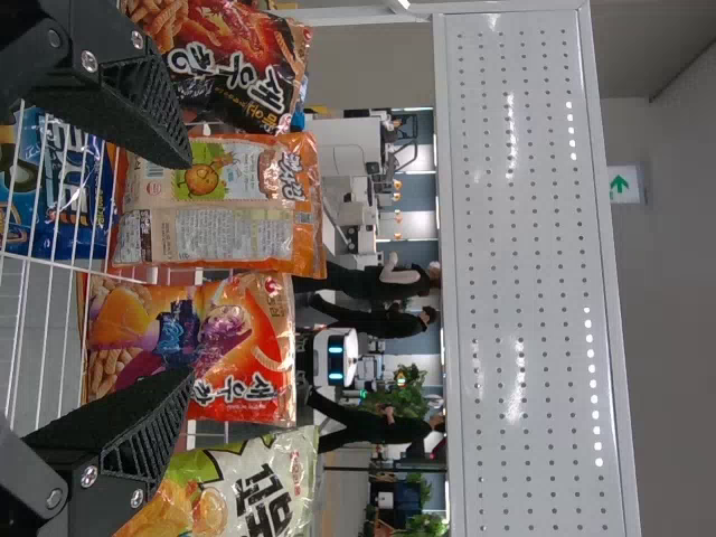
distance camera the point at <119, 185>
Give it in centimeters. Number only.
45.6
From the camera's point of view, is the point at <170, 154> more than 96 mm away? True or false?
True
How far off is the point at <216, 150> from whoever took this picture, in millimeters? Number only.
454
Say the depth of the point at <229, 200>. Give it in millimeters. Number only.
444
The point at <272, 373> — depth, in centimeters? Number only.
44.3
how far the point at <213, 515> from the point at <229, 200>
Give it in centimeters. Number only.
30.1
